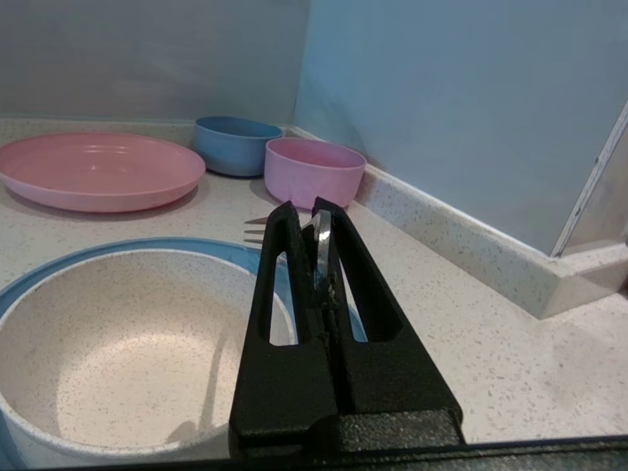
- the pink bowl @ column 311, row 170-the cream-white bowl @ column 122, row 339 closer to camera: The cream-white bowl.
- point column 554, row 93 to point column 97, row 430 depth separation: 14cm.
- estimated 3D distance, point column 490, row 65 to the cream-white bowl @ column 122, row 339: 33cm.
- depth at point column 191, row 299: 22cm.
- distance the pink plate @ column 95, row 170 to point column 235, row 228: 19cm.
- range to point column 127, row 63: 51cm.
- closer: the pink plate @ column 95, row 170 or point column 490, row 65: Point column 490, row 65.
